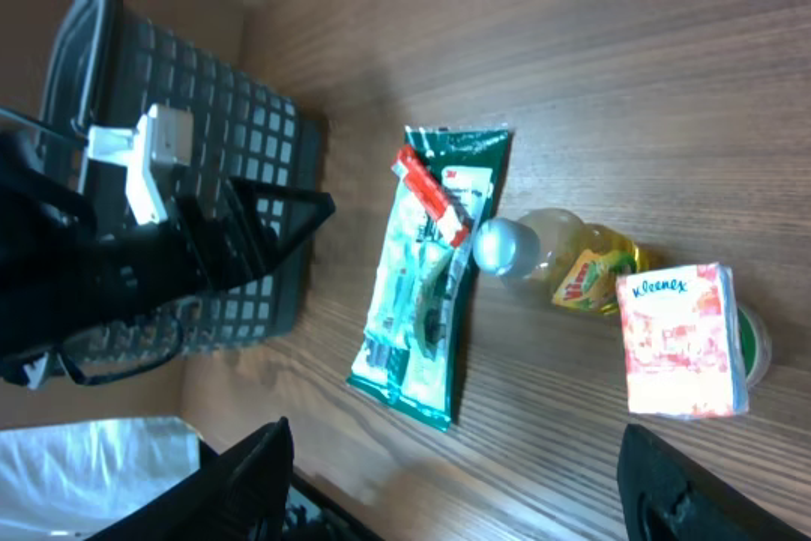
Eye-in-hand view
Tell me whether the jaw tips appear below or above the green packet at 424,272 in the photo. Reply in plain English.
In the photo, the jaw tips are below the green packet at 424,272.
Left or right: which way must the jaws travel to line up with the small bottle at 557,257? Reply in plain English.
The small bottle at 557,257 lies to the gripper's right.
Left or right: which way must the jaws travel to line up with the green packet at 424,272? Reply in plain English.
The green packet at 424,272 lies to the gripper's left.
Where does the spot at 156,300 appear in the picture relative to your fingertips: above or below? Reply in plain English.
The spot at 156,300 appears above the fingertips in the picture.
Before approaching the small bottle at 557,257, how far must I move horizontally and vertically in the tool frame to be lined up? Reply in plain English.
The sideways and vertical offset from the gripper's axis to the small bottle at 557,257 is 5.8 cm to the right and 3.8 cm down.
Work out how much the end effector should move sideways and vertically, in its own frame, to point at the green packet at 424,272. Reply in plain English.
Aligning the claw with the green packet at 424,272 in the gripper frame takes 3.2 cm to the left and 12.6 cm down.
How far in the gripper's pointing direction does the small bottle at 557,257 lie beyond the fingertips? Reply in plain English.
The along-axis distance from the fingertips to the small bottle at 557,257 works out to 18.5 cm.
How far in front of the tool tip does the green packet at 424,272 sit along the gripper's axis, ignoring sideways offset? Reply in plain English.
Moving straight along its axis, the tool tip reaches the level of the green packet at 424,272 after 35.3 cm.
